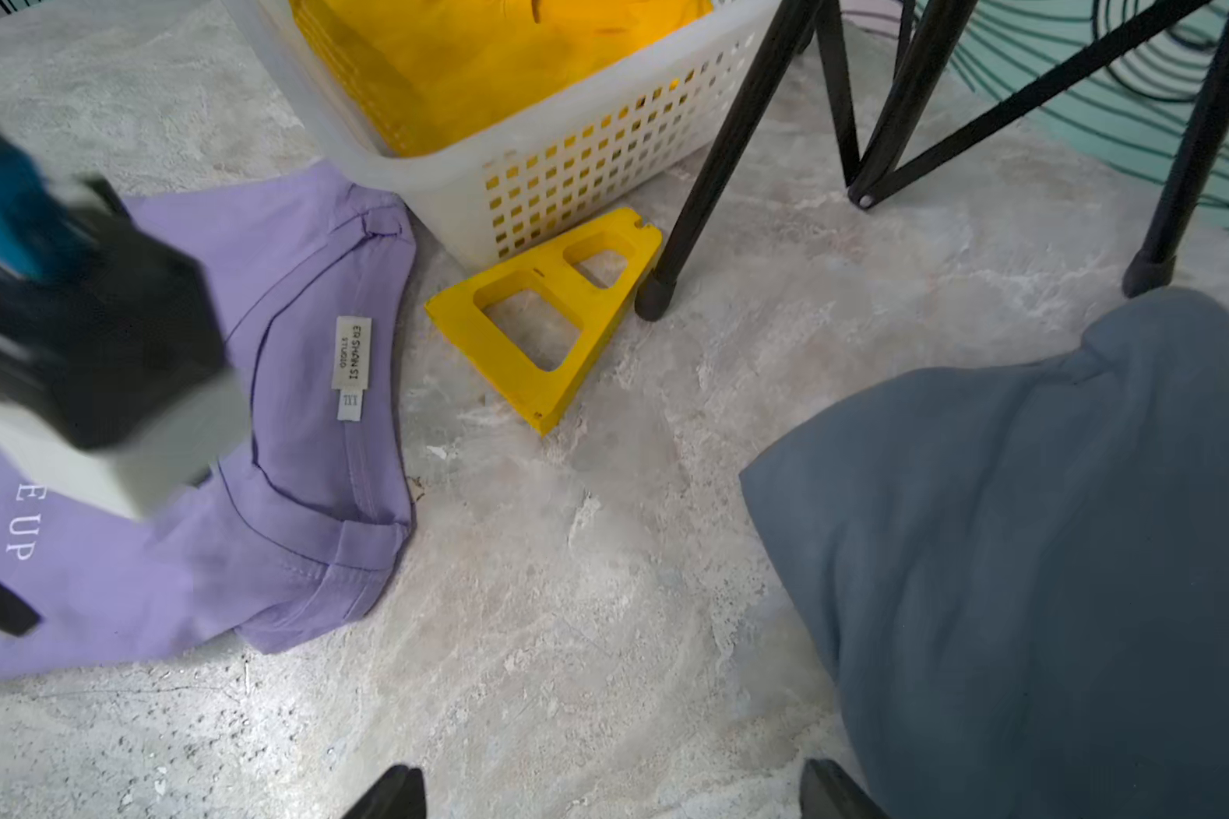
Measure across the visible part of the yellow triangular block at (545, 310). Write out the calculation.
True size ≈ 12.3 cm
Opposite edges: (481, 373), (641, 219)
Apparent size = √((641 - 481)² + (373 - 219)²) = 222 px
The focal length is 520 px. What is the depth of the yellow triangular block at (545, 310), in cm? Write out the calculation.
Distance from the camera = focal length × true size / apparent size = 520 × 12.3 / 222 = 28.8 cm
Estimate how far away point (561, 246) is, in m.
0.29
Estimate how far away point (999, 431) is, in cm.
24.4
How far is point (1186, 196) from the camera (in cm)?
24.2
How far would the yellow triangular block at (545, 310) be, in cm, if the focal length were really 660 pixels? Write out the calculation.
Distance from the camera = focal length × true size / apparent size = 660 × 12.3 / 222 = 36.6 cm
